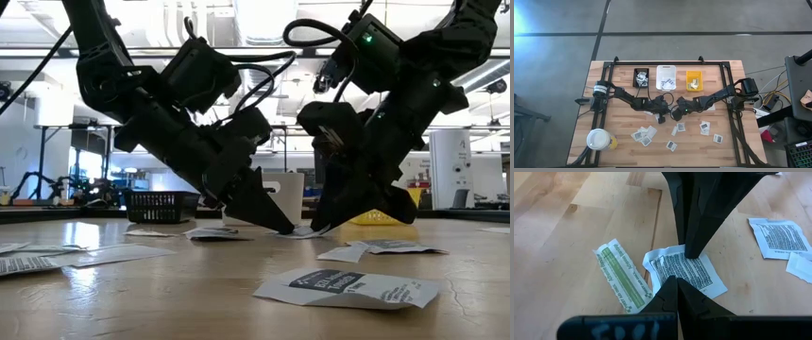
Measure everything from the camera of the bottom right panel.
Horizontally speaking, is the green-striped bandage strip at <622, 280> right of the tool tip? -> no
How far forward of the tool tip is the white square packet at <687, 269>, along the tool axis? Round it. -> approximately 1 cm
